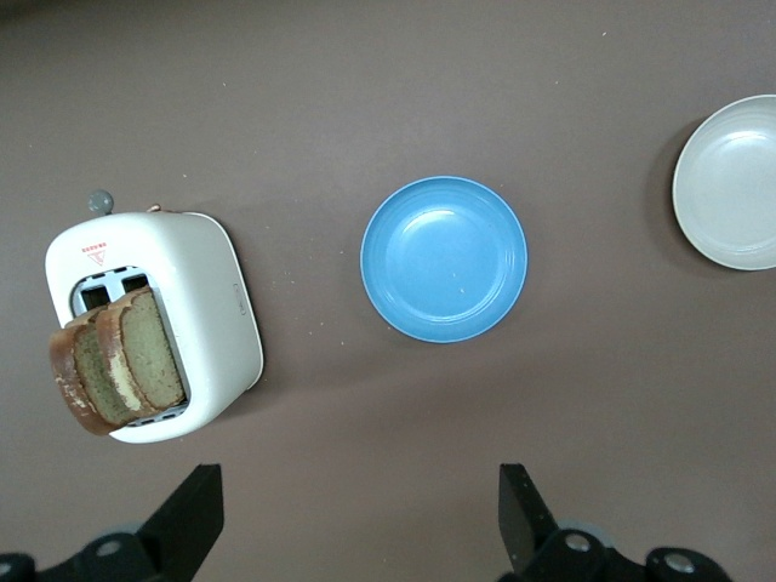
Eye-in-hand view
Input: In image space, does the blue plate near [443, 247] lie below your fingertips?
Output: No.
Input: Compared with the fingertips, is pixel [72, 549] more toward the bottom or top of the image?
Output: Pixel [72, 549] is closer to the bottom edge than the fingertips.
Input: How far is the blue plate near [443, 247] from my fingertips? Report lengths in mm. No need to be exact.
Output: I'd put it at 435 mm.
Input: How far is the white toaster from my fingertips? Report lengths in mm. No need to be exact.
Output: I'd put it at 357 mm.
